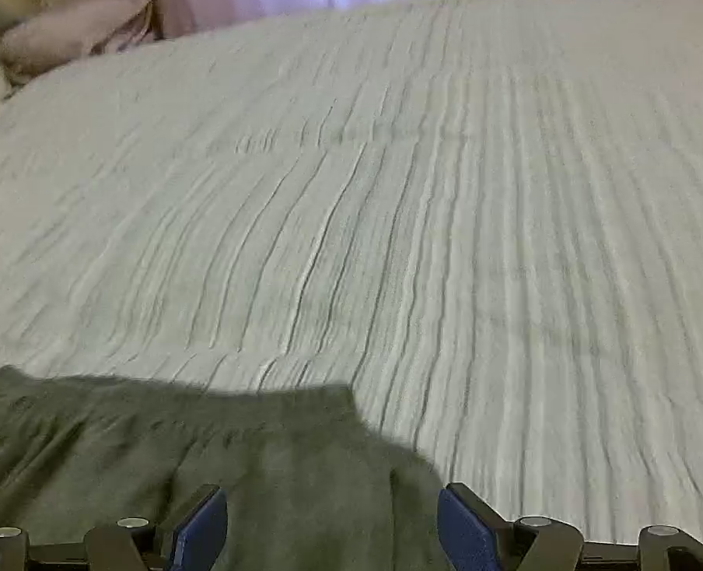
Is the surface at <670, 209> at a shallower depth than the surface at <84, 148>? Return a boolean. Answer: true
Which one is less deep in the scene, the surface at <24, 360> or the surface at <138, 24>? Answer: the surface at <24, 360>
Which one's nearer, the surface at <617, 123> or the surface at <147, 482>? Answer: the surface at <147, 482>
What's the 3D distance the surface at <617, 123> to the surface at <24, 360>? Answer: approx. 50.0cm
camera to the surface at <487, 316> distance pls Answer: approx. 29.4cm
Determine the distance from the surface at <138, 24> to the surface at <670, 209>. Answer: approx. 165.6cm
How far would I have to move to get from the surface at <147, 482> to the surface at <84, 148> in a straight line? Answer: approx. 61.9cm
